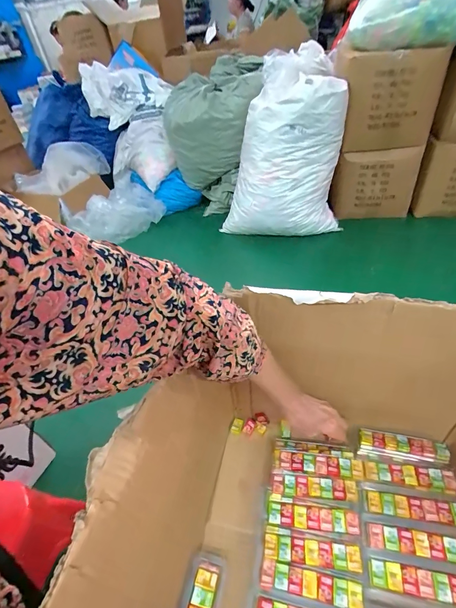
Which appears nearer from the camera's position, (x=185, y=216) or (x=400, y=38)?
(x=400, y=38)

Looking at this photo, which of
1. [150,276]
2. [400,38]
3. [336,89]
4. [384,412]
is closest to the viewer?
[150,276]

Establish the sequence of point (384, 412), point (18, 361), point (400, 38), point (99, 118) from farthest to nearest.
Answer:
1. point (99, 118)
2. point (400, 38)
3. point (384, 412)
4. point (18, 361)

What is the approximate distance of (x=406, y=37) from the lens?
153.3 cm

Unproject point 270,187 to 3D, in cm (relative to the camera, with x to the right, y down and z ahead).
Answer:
(20.2, -54.5, 150.3)

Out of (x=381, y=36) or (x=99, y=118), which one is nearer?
(x=381, y=36)

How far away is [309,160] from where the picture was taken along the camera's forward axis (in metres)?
1.45

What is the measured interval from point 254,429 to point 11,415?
44.2cm

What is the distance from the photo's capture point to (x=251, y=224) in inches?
64.03

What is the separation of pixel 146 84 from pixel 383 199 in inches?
62.16

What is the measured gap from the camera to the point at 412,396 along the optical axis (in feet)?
1.53

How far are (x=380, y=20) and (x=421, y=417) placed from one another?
78.03 inches

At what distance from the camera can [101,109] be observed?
1.98m

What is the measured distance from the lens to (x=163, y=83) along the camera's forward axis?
1.89m

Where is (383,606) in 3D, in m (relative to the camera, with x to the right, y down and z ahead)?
(0.187, 0.365, 0.386)

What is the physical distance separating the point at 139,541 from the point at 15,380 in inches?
9.50

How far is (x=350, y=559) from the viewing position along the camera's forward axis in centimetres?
40.1

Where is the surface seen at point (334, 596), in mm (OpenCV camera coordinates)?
(128, 351, 384)

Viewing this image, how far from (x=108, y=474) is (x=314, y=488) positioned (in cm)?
31.9

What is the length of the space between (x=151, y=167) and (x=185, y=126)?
18.24 inches

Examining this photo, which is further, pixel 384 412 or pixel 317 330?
pixel 384 412

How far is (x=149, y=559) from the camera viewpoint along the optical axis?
0.35 m

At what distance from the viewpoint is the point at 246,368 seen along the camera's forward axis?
1.151 ft
